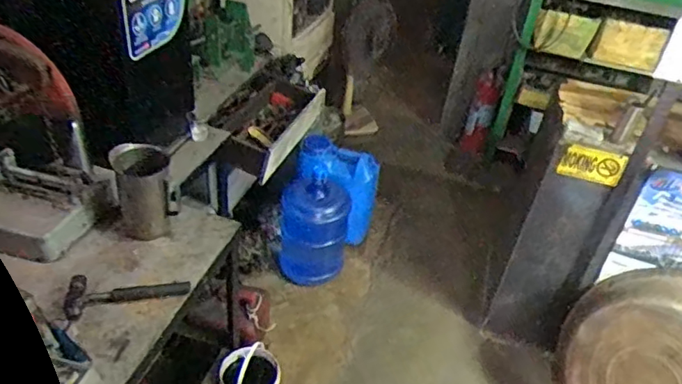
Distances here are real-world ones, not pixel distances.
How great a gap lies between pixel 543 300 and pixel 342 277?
743 mm

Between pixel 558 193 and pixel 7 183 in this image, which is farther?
pixel 558 193

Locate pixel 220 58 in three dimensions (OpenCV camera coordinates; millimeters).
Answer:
(-399, -445, 1823)

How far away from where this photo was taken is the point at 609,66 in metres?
2.578

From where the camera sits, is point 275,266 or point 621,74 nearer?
point 275,266

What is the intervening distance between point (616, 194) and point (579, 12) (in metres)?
1.146

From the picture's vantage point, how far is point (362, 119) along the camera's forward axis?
116.76 inches

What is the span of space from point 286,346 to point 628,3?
2036mm

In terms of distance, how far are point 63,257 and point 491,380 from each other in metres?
1.418

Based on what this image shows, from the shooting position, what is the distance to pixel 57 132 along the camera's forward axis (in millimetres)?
1245

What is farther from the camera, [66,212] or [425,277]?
[425,277]

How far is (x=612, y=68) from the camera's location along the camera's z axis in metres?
2.600

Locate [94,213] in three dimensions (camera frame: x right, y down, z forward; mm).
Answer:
(-562, 50, 1250)

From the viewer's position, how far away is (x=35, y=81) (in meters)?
1.163

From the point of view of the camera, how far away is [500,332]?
203.7 centimetres

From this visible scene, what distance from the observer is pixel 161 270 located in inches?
47.45

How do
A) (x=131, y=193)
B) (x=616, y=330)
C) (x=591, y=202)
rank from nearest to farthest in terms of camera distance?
1. (x=131, y=193)
2. (x=616, y=330)
3. (x=591, y=202)

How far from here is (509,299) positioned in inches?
80.05

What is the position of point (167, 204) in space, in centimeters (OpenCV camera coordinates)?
(-39.3, 2.9, 124.1)

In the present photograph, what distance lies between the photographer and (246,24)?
176.5 cm

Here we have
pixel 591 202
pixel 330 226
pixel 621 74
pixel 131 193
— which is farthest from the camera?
pixel 621 74

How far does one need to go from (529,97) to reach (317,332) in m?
1.636

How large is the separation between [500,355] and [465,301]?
261mm
